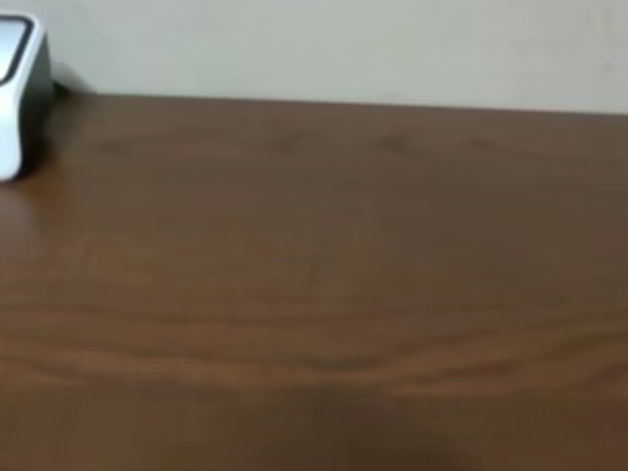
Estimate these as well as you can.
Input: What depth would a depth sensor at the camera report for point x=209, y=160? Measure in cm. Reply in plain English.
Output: Along the camera's viewing axis, point x=209, y=160 is 50.8 centimeters out.
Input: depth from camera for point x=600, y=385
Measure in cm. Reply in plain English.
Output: The distance between the lens and point x=600, y=385 is 34.3 centimeters.
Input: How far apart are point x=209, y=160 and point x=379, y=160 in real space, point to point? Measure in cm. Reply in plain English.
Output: Point x=209, y=160 and point x=379, y=160 are 13.2 centimeters apart.
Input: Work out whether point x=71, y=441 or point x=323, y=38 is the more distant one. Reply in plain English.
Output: In this photo, of point x=71, y=441 and point x=323, y=38, the more distant one is point x=323, y=38.
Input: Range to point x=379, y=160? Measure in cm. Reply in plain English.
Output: The z-distance from the camera to point x=379, y=160 is 52.5 centimeters.
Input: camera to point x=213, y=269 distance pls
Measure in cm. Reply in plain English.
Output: Relative to the camera, point x=213, y=269 sits at a depth of 40.0 centimeters.
